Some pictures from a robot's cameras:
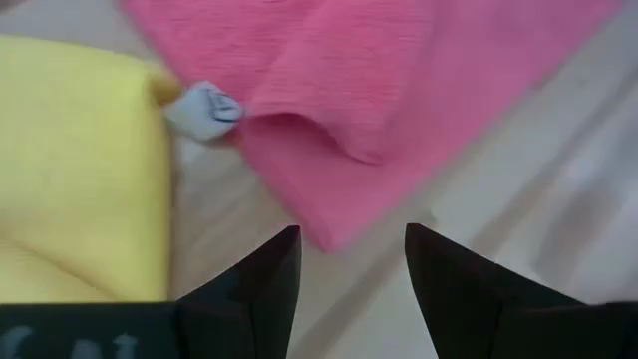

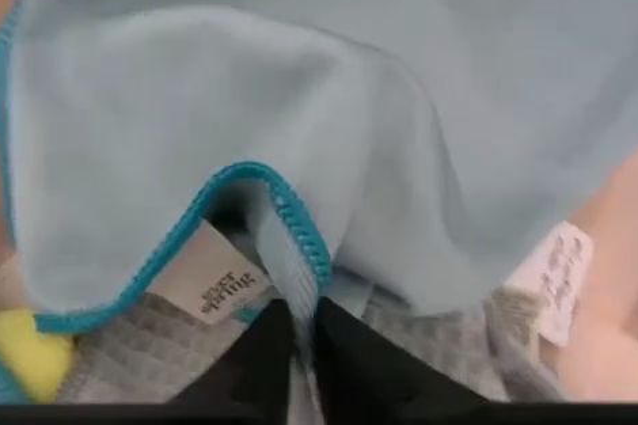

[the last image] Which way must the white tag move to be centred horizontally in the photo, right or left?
right
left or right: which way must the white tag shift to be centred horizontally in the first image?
right
